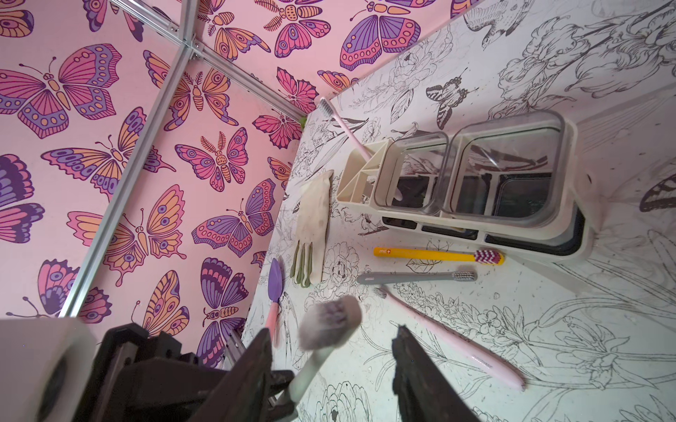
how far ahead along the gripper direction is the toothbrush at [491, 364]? 3.1 inches ahead.
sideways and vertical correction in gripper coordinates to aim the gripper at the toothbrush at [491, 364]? Shift 6.0 inches to the right and 5.5 inches down.
